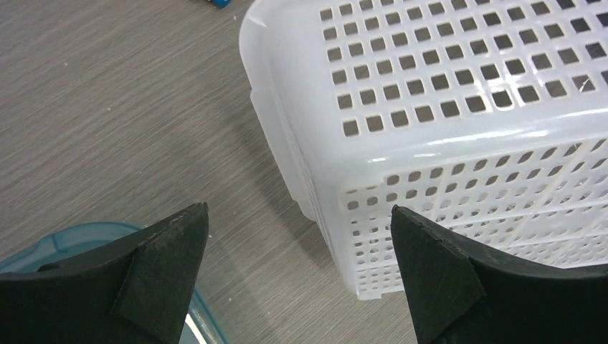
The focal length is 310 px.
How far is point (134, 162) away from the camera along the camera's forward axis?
34.8 cm

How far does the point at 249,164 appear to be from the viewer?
0.363 metres

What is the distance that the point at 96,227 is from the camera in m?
0.260

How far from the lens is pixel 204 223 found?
146 millimetres

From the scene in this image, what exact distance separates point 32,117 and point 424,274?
0.428 m

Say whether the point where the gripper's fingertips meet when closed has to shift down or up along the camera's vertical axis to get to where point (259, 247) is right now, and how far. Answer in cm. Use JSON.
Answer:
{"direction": "down", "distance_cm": 6.6}

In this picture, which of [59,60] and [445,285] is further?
[59,60]

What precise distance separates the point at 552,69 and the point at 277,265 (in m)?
0.298

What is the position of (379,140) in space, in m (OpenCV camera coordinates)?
(0.034, -0.015, 0.140)

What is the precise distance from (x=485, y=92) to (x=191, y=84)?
0.322 m

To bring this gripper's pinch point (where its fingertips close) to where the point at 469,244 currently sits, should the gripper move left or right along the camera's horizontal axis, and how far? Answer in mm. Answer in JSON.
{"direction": "right", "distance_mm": 54}

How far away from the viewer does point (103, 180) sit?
0.342 meters

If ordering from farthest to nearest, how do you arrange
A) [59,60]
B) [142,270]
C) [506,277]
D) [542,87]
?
[59,60], [542,87], [142,270], [506,277]

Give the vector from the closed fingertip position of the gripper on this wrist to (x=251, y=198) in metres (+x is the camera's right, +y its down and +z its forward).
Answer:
(-0.058, 0.010, 0.209)

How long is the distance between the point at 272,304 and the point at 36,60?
38.6 centimetres

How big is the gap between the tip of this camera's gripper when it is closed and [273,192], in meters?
0.215

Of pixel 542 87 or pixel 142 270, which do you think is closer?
pixel 142 270

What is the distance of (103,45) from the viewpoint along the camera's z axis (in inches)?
14.19

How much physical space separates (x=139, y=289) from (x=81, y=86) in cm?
36.2

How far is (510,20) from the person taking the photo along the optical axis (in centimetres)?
14.3

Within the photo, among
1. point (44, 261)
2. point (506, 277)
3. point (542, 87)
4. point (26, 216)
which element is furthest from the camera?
point (26, 216)

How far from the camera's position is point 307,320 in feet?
1.139

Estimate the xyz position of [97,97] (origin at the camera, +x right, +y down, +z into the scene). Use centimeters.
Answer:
(-23.7, -8.7, 35.2)

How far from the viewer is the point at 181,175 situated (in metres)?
0.352

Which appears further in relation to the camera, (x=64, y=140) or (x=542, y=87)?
(x=64, y=140)

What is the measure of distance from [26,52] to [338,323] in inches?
18.51

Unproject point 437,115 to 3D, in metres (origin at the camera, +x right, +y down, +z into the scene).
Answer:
(0.060, -0.027, 0.139)
